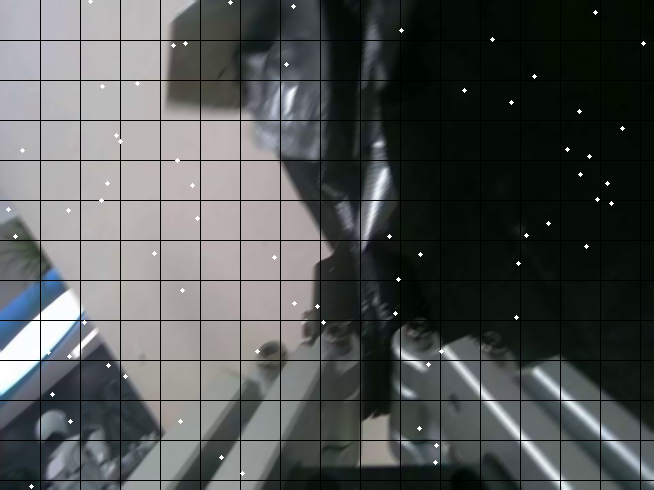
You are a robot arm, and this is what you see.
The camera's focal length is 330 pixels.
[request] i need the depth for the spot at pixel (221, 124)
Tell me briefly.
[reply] Depth: 44 cm.
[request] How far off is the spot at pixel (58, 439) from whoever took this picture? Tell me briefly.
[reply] 204 cm.
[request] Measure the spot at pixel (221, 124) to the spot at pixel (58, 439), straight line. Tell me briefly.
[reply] ~245 cm
